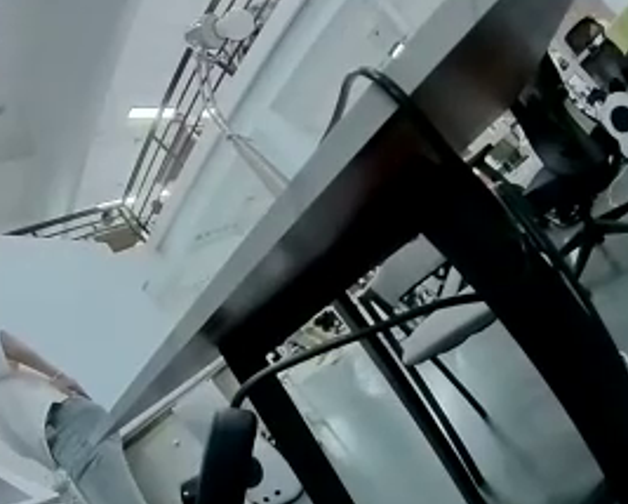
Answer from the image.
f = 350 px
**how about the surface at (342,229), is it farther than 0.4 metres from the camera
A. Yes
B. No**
B

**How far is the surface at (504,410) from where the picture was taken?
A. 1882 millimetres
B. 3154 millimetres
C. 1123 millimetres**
C

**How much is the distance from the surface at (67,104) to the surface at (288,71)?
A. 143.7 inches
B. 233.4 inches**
A

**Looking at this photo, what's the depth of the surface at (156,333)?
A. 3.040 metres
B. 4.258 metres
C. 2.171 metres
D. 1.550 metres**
C

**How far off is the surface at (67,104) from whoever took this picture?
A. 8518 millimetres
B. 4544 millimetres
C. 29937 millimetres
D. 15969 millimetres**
B

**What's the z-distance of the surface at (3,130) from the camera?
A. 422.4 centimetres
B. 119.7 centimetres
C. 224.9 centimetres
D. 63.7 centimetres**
A

